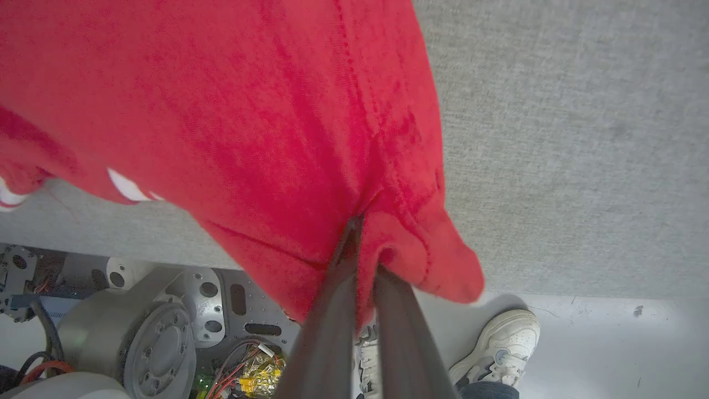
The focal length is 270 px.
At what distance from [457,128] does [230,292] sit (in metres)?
0.408

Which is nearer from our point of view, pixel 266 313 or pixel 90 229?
pixel 90 229

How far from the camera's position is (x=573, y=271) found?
14.5 cm

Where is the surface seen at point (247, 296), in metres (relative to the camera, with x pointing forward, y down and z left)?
(0.402, 0.145, 0.158)

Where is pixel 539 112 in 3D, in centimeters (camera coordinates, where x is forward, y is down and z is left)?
(10.9, -3.5, -7.4)

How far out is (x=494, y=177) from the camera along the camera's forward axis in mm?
121

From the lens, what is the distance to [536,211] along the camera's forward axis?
0.129m

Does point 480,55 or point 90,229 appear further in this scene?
point 90,229

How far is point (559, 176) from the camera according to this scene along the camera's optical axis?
0.396ft

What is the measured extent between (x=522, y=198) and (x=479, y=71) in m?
0.061

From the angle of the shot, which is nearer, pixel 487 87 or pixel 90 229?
pixel 487 87

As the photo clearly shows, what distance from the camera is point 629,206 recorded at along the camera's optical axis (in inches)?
5.04

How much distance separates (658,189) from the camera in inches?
4.89

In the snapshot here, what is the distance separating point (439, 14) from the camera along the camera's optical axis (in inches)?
3.71

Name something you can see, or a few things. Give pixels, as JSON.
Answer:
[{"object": "garment", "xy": [266, 128]}]

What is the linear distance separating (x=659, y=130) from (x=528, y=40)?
0.248ft

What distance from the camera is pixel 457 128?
11.1cm

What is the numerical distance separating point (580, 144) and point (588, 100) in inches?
0.71
